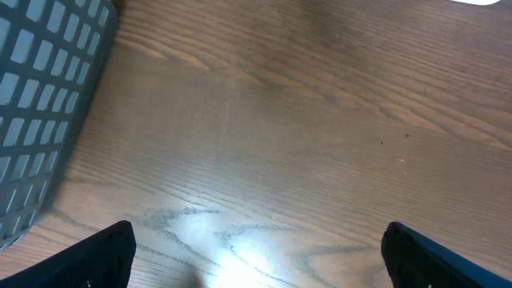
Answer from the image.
<question>Can you tell how far the grey basket at (58,32) is from the camera?</question>
<answer>237 mm, roughly.</answer>
<question>Calculate the gripper-frame translation, excluding approach, that aligns the gripper with the grey basket at (58,32).</question>
<answer>185 mm to the left and 61 mm up, roughly.</answer>
